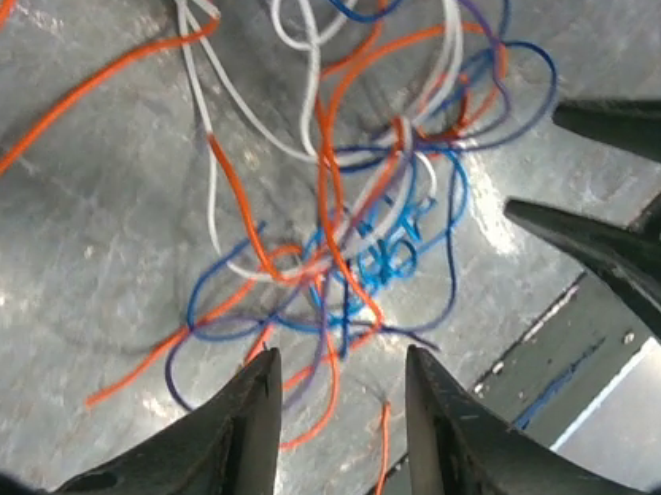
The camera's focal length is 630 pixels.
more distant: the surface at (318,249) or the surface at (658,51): The surface at (658,51).
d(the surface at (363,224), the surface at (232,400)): 12.8 cm.
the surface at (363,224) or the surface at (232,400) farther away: The surface at (363,224).
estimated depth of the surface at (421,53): 21.2 cm.
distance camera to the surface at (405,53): 20.9 cm.
